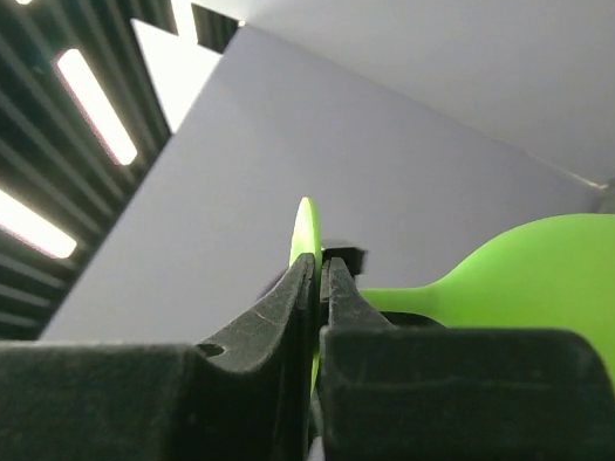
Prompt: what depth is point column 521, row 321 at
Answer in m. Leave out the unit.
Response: 0.156

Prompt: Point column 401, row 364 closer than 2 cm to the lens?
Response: no

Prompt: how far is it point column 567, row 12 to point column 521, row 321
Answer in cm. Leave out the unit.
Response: 66.9

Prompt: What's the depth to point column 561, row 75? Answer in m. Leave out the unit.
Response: 0.745

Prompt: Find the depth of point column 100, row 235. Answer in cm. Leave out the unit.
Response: 356.0

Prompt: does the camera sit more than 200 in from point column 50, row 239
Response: no

